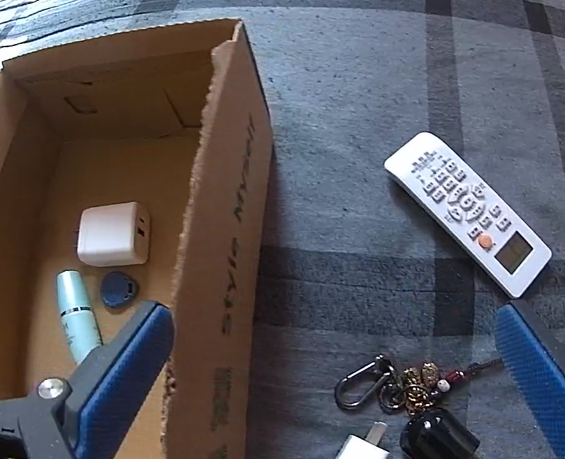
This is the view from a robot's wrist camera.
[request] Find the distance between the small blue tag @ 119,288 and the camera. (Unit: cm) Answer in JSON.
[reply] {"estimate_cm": 27.2}
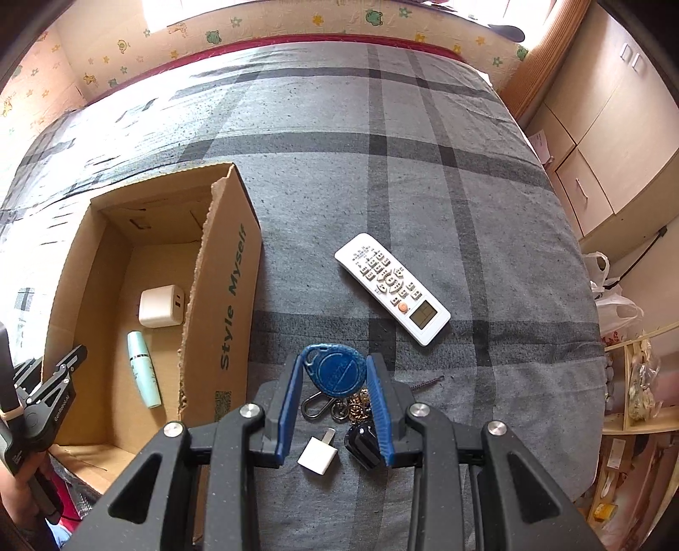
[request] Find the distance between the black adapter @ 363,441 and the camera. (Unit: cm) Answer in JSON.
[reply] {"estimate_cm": 20.1}
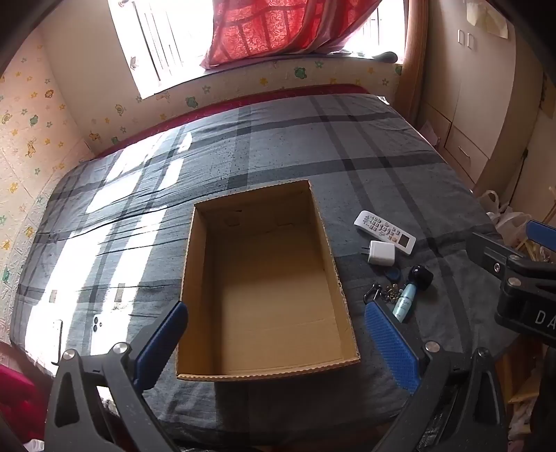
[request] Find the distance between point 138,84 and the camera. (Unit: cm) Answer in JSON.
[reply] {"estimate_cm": 88.8}
